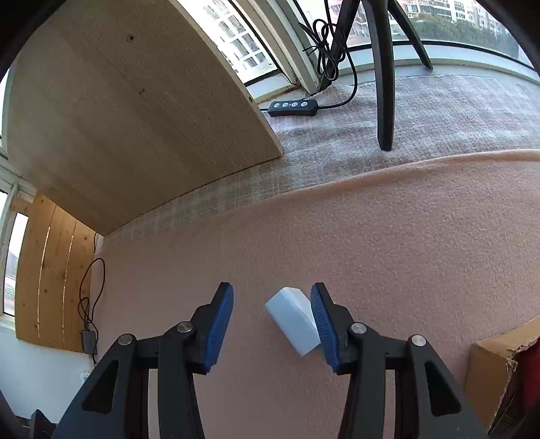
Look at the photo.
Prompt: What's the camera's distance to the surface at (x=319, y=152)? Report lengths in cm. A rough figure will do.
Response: 20 cm

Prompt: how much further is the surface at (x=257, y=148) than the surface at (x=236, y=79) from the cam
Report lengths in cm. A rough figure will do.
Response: 7 cm

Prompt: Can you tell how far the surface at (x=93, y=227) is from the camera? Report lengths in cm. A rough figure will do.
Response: 40 cm

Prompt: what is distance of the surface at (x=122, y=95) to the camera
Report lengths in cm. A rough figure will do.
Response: 14 cm

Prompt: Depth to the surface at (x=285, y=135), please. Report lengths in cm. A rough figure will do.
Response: 23 cm

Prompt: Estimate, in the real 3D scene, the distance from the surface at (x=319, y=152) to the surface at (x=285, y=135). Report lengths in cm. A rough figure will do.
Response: 5 cm

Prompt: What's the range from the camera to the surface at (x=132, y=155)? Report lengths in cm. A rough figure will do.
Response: 22 cm

